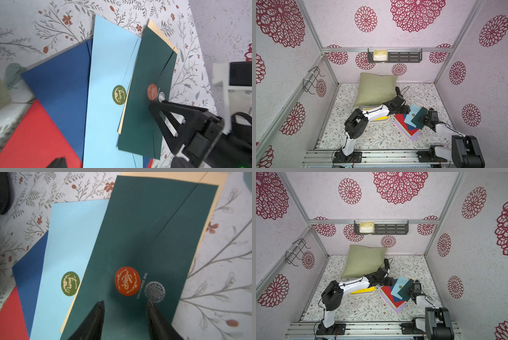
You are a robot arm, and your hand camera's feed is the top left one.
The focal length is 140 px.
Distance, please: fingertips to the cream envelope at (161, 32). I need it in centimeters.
I estimate 27.7 cm.
